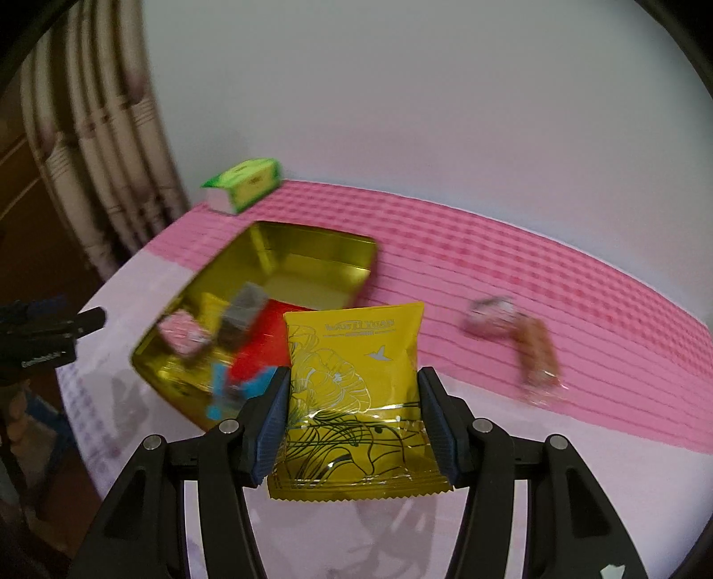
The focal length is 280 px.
**Question:** How far off is the surface at column 128, row 210 from whoever took this picture?
**Answer:** roughly 24.4 inches

**Question:** Using depth, how far is the surface at column 196, row 408 from the surface at column 128, row 210?
**Answer:** roughly 32.0 inches

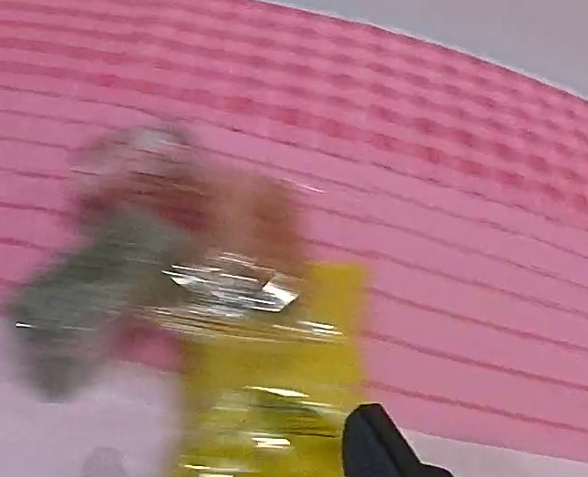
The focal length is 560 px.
**Question:** How far off is the surface at column 81, row 305 from whoever took this picture?
**Answer:** roughly 5.9 inches

**Question:** Using depth, how far is the surface at column 81, row 305 from the surface at column 543, row 31?
**Answer:** roughly 14.9 inches

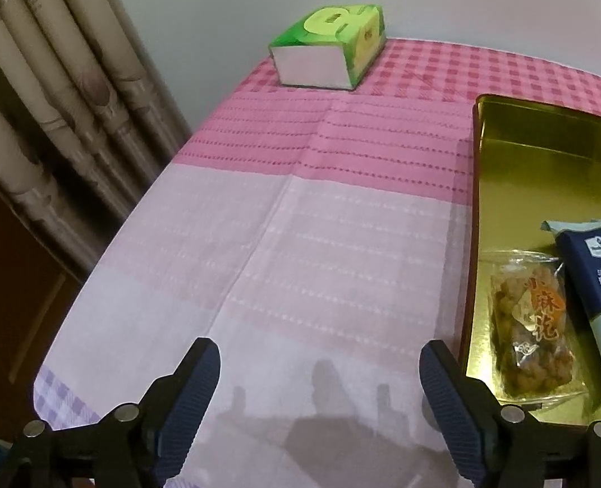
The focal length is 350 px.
**Question:** How far off is the surface at column 253, row 482 from whoever took this picture?
**Answer:** roughly 6.2 inches

**Question:** Using depth, how far is the surface at column 377, row 42 from the surface at column 590, row 205?
**Answer:** roughly 12.1 inches

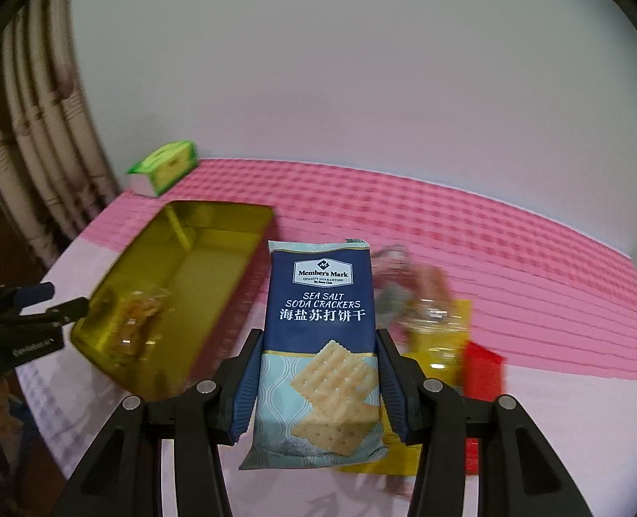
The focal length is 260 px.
**Question:** How far off is the surface at column 538, row 320 from whoever took this picture?
**Answer:** roughly 8.4 inches

**Question:** Using depth, how far is the surface at column 405, row 204 from the surface at column 203, row 293?
**Answer:** roughly 11.5 inches

